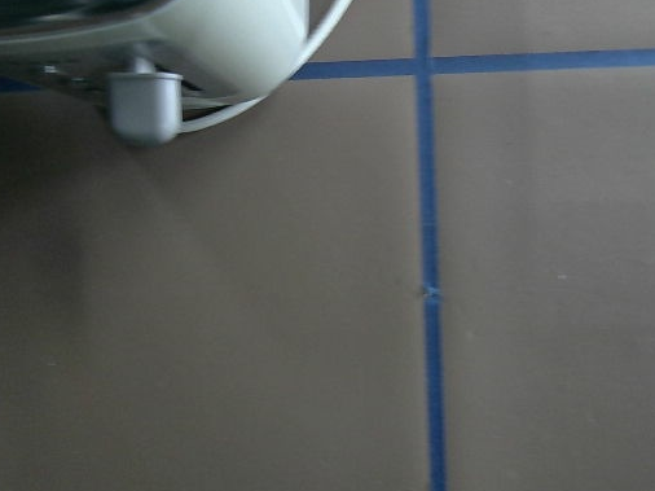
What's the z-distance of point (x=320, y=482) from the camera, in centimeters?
Somewhere near 36.8 centimeters.
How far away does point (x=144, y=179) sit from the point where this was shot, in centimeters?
It's roughly 36.9 centimeters from the lens.
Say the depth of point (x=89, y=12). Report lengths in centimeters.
18.5 centimeters, roughly.
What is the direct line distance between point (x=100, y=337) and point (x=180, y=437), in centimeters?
Around 7.8 centimeters.
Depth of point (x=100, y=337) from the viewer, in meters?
Depth: 0.379 meters.
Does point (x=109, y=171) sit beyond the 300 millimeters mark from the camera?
Yes
